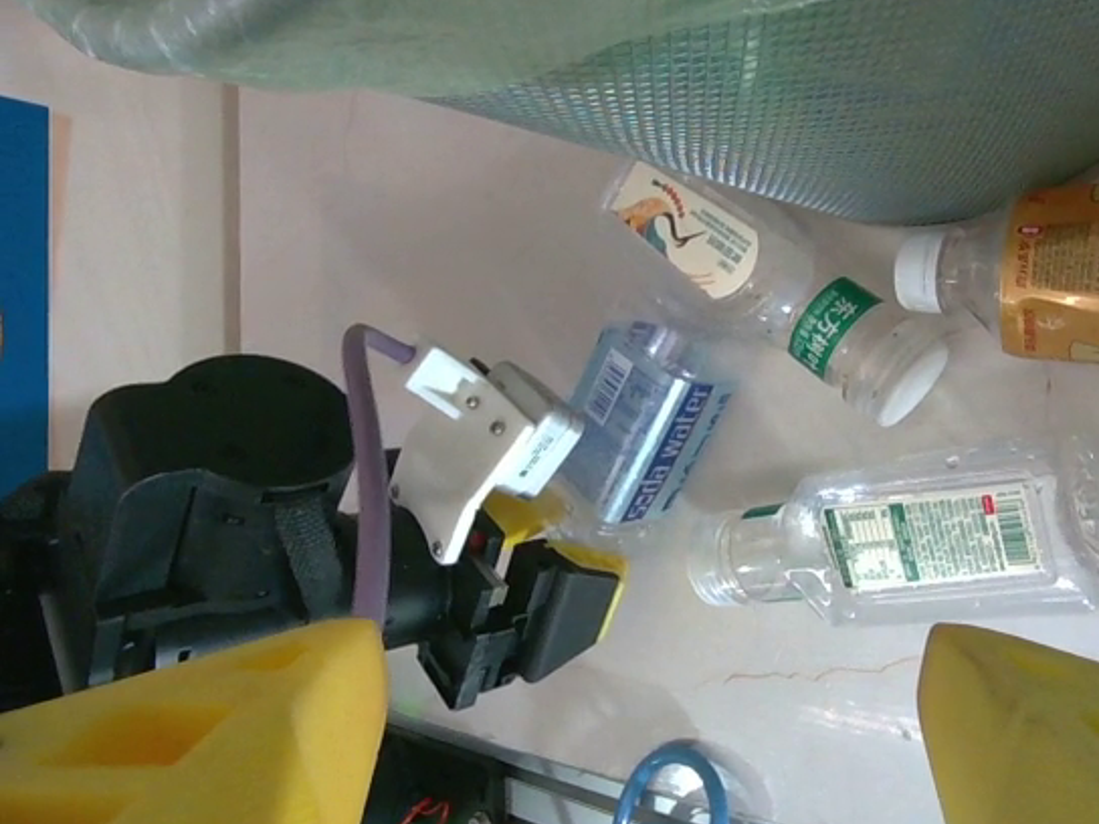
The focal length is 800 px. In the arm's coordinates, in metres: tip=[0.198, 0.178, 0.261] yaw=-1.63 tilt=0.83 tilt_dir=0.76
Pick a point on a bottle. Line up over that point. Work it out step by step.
Bottle: at (998, 528)
Spot straight below the gripper: (1042, 516)
Offset right in the image ≈ -0.012 m
Offset up in the image ≈ -0.004 m
Image right, in the arm's axes = (cos(yaw), sin(yaw)) = (cos(-1.63), sin(-1.63)) = (-0.059, -0.998)
Image up, in the arm's axes = (-sin(yaw), cos(yaw)) = (0.998, -0.059)
Move = offset right · image right + offset up · image up = -0.012 · (-0.059, -0.998) + (-0.004) · (0.998, -0.059) = (-0.003, 0.012) m
New position = tip + move = (0.198, 0.178) + (-0.003, 0.012) = (0.195, 0.190) m
Distance to move = √((-0.003)² + 0.012²) = 0.012 m
Lined up before moving (within 0.02 m)? 0.012 < 0.02, so yes
